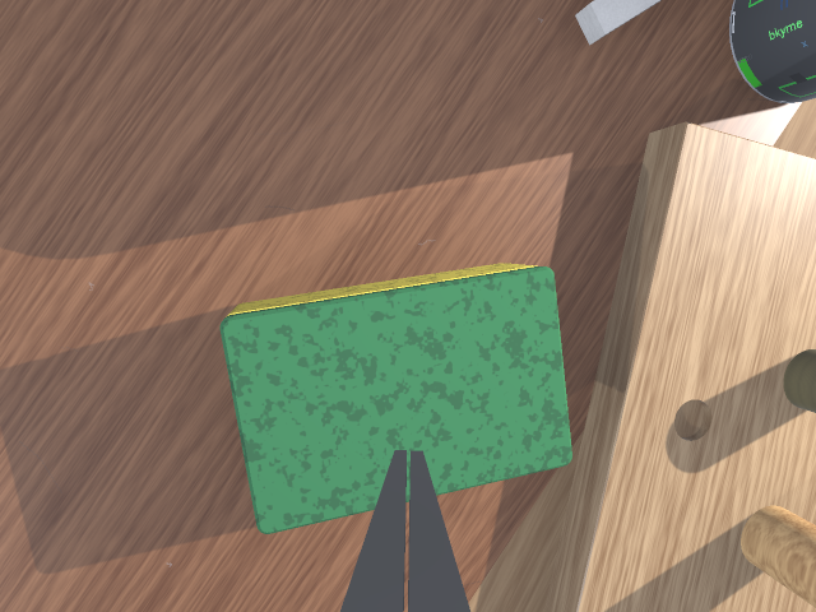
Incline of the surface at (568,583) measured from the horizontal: 90°
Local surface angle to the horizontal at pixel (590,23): 89°
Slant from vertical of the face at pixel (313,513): 90°
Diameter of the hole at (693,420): 0.6 inches
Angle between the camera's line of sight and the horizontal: 77°
